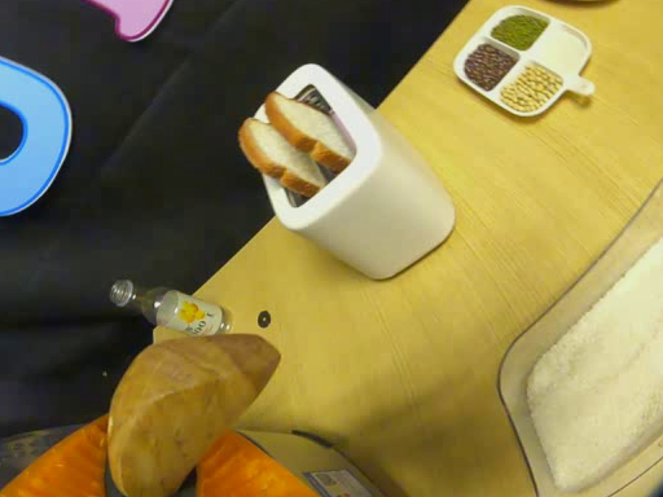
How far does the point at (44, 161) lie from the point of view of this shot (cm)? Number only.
54.1

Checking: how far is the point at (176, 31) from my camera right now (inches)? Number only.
18.8

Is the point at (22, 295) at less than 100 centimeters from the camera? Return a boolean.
true

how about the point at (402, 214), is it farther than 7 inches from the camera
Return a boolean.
true

